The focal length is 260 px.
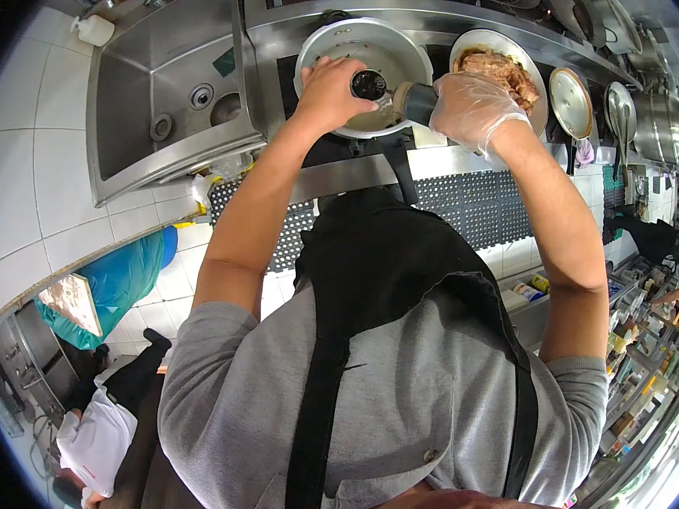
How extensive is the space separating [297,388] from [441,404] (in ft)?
0.370

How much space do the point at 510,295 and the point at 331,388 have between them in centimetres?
168.9

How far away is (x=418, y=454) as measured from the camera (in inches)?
5.54

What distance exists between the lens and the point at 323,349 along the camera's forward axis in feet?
0.680

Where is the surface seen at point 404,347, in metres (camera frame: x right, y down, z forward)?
(0.058, 0.085, 0.222)

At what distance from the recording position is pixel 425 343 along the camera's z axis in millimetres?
218

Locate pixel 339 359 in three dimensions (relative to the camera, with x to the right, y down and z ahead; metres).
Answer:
(-0.001, 0.084, 0.198)

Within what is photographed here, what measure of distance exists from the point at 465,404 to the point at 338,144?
1.881ft

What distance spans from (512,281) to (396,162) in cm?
158.9

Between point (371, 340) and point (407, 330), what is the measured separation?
0.043 metres

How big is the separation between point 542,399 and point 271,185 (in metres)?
0.408

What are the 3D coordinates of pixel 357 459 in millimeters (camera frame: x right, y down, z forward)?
(9, 144, 142)

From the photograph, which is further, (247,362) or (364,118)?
(364,118)

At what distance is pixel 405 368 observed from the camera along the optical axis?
200 mm

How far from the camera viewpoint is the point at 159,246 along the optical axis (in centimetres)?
115.3

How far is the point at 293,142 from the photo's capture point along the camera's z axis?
32.9 cm

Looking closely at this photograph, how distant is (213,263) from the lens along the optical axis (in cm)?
32.2

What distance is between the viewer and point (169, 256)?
1343mm

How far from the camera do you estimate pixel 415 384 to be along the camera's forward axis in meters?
0.184
